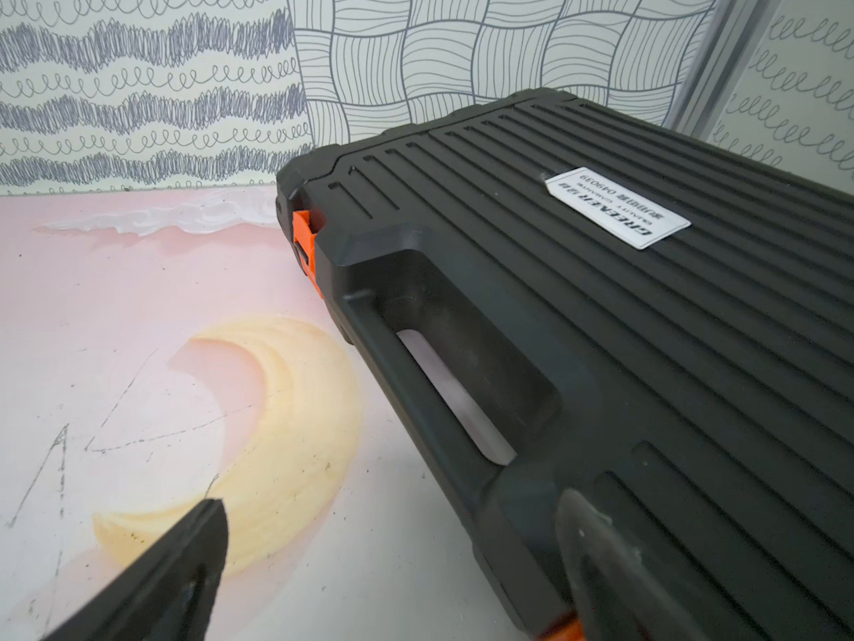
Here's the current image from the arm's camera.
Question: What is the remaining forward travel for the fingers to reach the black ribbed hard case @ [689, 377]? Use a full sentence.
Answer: The along-axis distance from the fingertips to the black ribbed hard case @ [689, 377] works out to 4.3 cm.

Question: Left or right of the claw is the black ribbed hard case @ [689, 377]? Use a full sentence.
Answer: To bring the tool in line with the black ribbed hard case @ [689, 377], nudge it right.

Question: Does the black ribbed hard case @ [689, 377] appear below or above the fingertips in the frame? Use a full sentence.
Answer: In the frame, the black ribbed hard case @ [689, 377] is above the fingertips.

